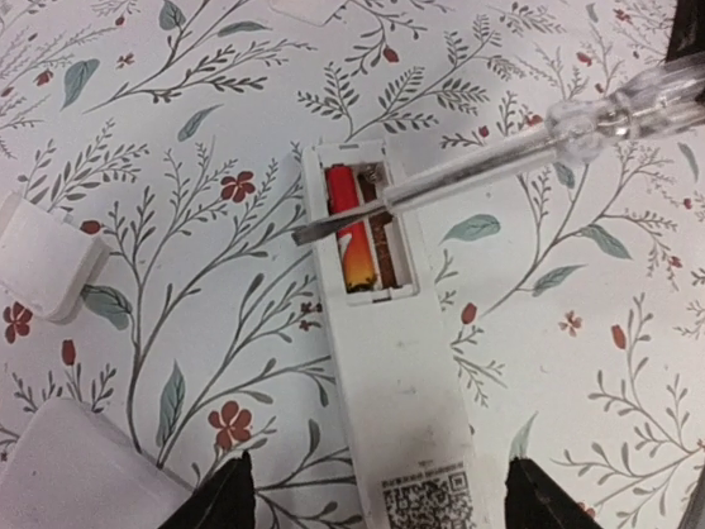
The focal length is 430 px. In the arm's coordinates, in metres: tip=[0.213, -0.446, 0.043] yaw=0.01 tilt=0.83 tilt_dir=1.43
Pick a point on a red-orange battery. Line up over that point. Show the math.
Red-orange battery: at (355, 255)
Spot straight below the gripper: (369, 473)
Offset right in the picture ≈ -0.005 m
Offset up in the picture ≈ 0.066 m
Picture right, in the arm's axes = (cos(yaw), sin(yaw)) = (cos(0.01), sin(0.01)) = (1.000, 0.010)
Picture up, in the arm's axes = (-sin(yaw), cos(yaw)) = (-0.010, 1.000)
Move = offset right × picture right + offset up × picture up = -0.005 × (1.000, 0.010) + 0.066 × (-0.010, 1.000) = (-0.006, 0.066) m
Target = tip + move = (0.213, -0.446) + (-0.006, 0.066) = (0.207, -0.380) m
Distance to move = √((-0.006)² + 0.066²) = 0.066 m
Lined up before moving (within 0.02 m)? 0.066 ≥ 0.02, so no
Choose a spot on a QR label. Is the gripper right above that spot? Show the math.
QR label: at (428, 505)
Spot straight below the gripper: (369, 473)
Offset right in the picture ≈ 0.017 m
Offset up in the picture ≈ -0.010 m
Picture right, in the arm's axes = (cos(yaw), sin(yaw)) = (cos(0.01), sin(0.01)) = (1.000, 0.010)
Picture up, in the arm's axes = (-sin(yaw), cos(yaw)) = (-0.010, 1.000)
Move = offset right × picture right + offset up × picture up = 0.017 × (1.000, 0.010) + (-0.010) × (-0.010, 1.000) = (0.017, -0.010) m
Target = tip + move = (0.213, -0.446) + (0.017, -0.010) = (0.230, -0.456) m
Distance to move = √(0.017² + (-0.010)²) = 0.01972 m
Lined up (within 0.02 m)? 0.01972 < 0.02, so yes
